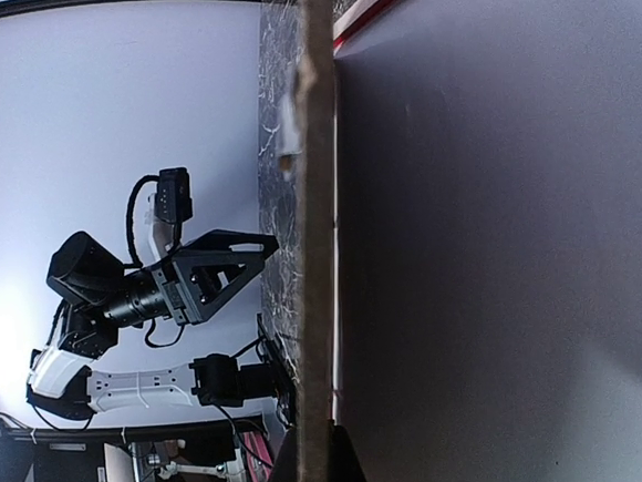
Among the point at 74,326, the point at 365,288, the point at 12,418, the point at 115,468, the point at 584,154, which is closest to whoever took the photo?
the point at 584,154

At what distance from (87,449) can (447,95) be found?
118.7 cm

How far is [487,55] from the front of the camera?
0.516 ft

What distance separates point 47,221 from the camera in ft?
2.136

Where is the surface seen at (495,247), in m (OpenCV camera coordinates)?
(0.082, 0.003, 0.167)

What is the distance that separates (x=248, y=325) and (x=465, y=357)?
27.56 inches

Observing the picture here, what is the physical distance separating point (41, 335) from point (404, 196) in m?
0.841

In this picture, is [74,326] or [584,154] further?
[74,326]

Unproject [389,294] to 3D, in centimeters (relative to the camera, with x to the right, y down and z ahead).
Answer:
(4.9, 3.8, 27.0)

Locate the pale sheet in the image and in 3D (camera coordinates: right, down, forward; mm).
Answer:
(503, 259), at (84, 8, 162)

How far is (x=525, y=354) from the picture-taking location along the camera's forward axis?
0.148 meters

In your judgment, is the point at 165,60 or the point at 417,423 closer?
the point at 417,423

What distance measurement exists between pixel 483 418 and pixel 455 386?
0.028m

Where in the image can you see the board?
(314, 204)

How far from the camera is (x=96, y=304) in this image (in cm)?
35.0

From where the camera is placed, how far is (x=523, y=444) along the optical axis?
14.3cm

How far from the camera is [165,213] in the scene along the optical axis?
34.5 cm

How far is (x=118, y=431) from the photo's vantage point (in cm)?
75.5

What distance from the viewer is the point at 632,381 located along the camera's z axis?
96 mm
